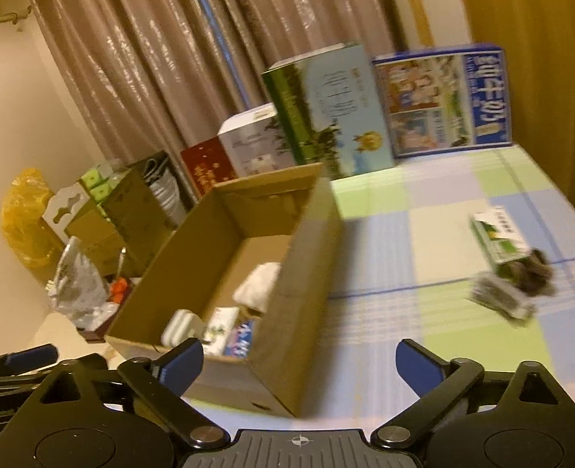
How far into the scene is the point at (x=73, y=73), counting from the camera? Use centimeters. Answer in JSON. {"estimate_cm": 146.2}
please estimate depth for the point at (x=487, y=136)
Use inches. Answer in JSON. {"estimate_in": 22.6}
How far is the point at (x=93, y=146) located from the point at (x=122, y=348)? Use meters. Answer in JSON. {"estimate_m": 1.922}
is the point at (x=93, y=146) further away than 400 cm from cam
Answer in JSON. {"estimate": false}
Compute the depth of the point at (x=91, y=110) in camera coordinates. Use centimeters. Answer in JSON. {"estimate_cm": 161.5}
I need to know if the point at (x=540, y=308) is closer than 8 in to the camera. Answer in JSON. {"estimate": false}
